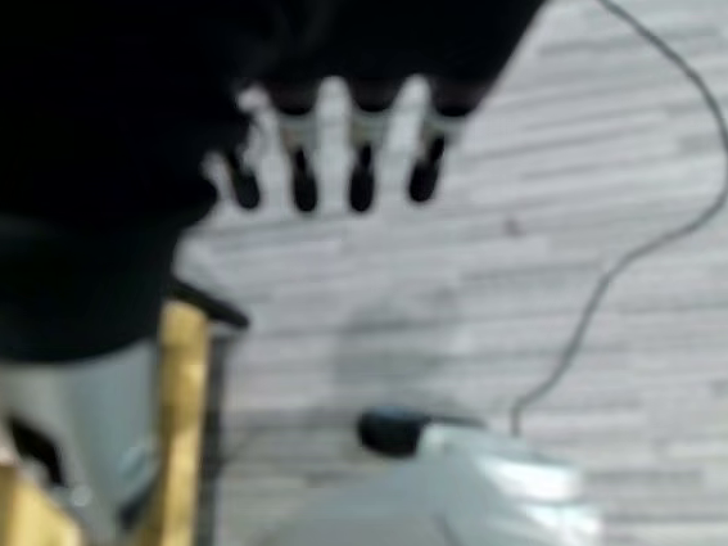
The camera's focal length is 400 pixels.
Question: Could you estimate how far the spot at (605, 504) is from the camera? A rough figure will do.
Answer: around 52 centimetres

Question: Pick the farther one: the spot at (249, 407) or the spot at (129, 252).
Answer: the spot at (249, 407)

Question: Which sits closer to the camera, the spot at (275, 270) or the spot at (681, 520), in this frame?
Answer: the spot at (681, 520)

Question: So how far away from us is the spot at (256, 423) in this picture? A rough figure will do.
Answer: around 61 centimetres

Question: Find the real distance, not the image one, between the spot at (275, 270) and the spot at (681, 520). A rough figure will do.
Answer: around 65 centimetres

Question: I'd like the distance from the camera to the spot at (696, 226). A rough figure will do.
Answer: around 62 centimetres

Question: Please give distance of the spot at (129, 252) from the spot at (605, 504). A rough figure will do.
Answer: around 63 centimetres

